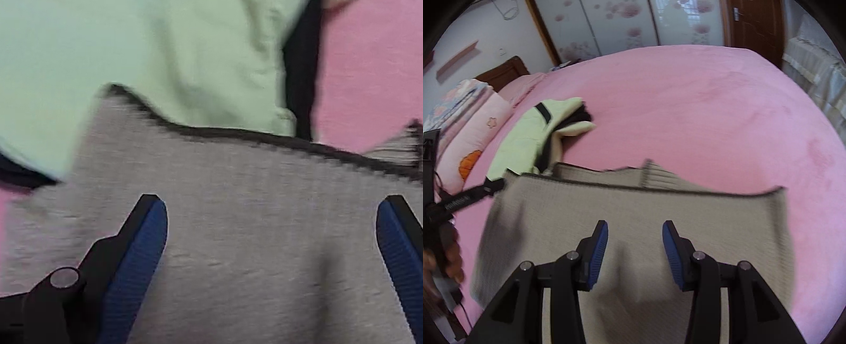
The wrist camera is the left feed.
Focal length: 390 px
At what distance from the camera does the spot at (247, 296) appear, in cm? 16 centimeters
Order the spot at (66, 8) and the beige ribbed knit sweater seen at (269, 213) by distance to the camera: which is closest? the beige ribbed knit sweater seen at (269, 213)
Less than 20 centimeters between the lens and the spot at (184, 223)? yep
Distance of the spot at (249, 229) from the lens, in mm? 169 millimeters
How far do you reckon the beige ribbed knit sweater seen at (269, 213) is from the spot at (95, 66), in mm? 120 millimeters
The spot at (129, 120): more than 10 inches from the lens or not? nope
